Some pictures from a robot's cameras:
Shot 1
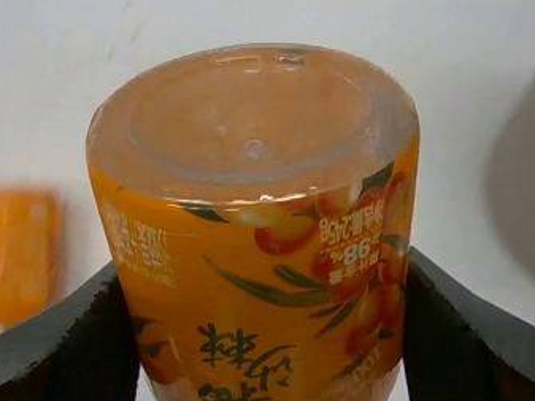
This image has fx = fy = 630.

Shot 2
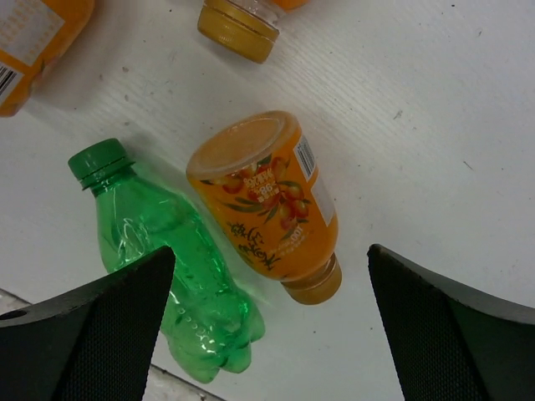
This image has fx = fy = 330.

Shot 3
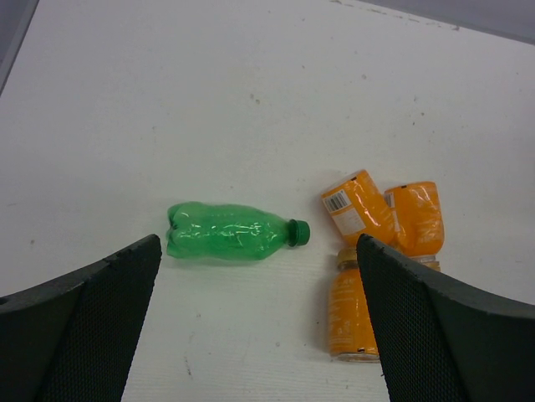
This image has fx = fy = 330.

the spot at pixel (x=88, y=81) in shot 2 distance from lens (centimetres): 19
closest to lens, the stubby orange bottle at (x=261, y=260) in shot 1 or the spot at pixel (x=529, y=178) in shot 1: stubby orange bottle at (x=261, y=260) in shot 1
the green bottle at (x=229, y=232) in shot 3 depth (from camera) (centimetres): 34
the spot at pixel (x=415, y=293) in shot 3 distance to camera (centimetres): 9
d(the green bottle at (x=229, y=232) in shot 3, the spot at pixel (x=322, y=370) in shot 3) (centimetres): 19
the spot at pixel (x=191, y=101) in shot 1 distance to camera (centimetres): 11
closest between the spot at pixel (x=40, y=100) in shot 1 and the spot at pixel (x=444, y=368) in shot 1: spot at pixel (x=444, y=368) in shot 1
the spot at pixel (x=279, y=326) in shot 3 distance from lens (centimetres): 37
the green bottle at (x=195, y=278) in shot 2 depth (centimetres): 19
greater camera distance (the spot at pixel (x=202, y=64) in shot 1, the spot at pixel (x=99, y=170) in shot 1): spot at pixel (x=202, y=64) in shot 1
